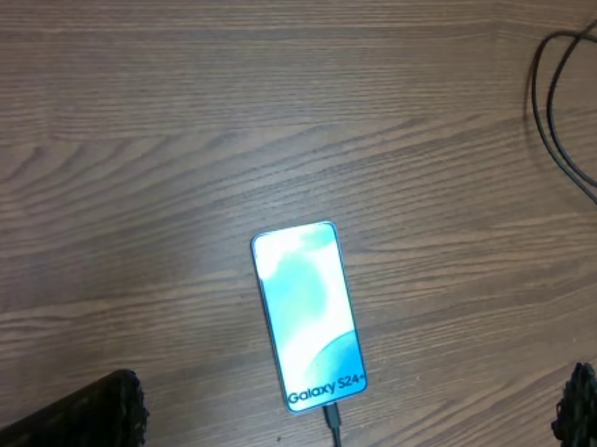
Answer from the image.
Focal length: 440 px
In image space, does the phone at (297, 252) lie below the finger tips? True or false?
false
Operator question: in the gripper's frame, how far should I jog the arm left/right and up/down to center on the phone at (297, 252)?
left by 55 mm / down by 108 mm
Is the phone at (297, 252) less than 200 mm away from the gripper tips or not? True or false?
false
